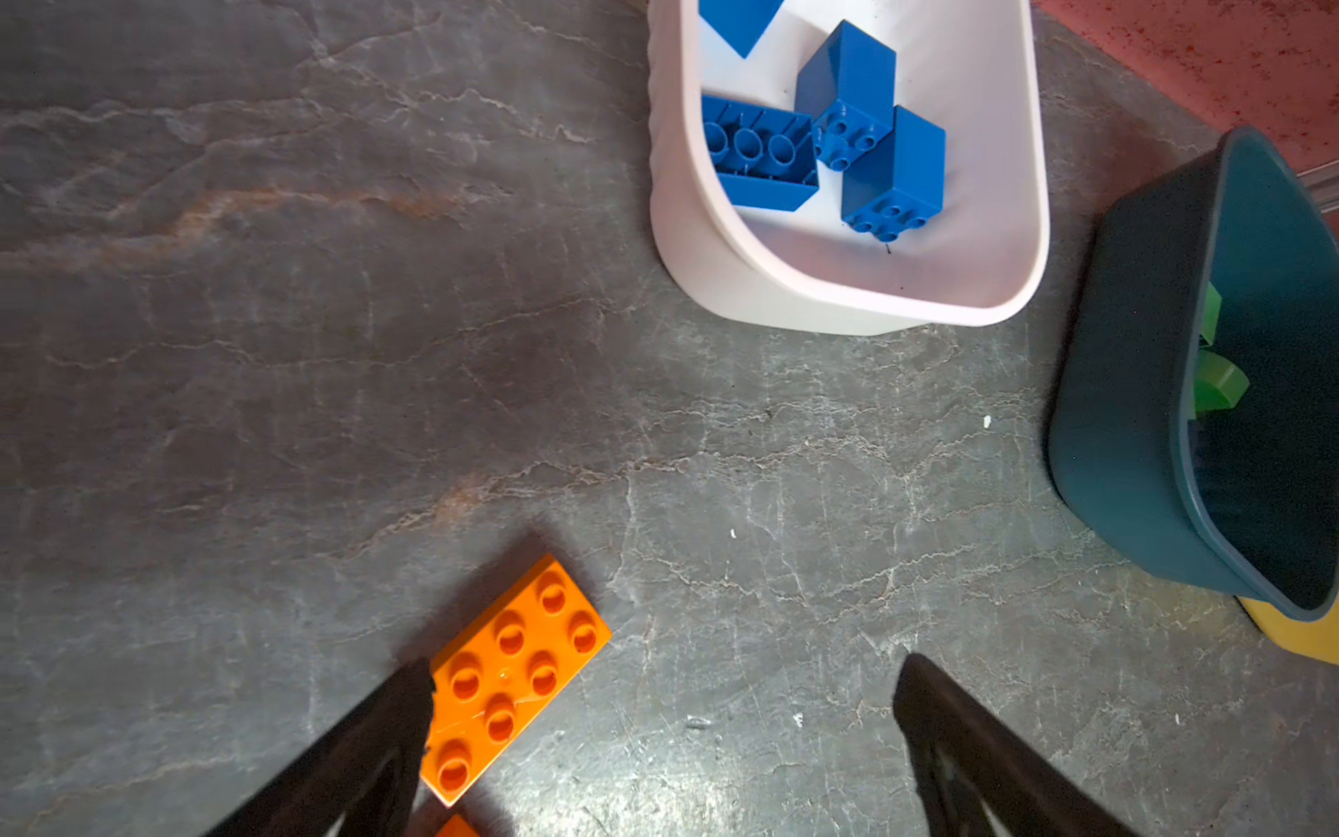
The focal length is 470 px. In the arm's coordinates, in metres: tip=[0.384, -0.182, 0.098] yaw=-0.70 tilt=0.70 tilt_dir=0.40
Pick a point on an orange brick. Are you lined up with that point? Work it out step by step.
Orange brick: pixel (515, 674)
Spot straight below the gripper: (586, 610)
Gap right in the image ≈ -0.022 m
Gap up in the image ≈ -0.016 m
Image right, in the arm's axes = (cos(yaw), sin(yaw)) = (cos(-0.70), sin(-0.70)) = (0.765, -0.644)
Image up, in the arm's axes = (-sin(yaw), cos(yaw)) = (0.644, 0.765)
Move = gap right × image right + gap up × image up = -0.022 × (0.765, -0.644) + (-0.016) × (0.644, 0.765) = (-0.027, 0.002) m
Goal = tip + move = (0.384, -0.182) + (-0.027, 0.002) = (0.357, -0.180) m
Length of the move = √((-0.027)² + 0.002²) = 0.027 m
Lined up (within 0.02 m)? 0.027 ≥ 0.02, so no
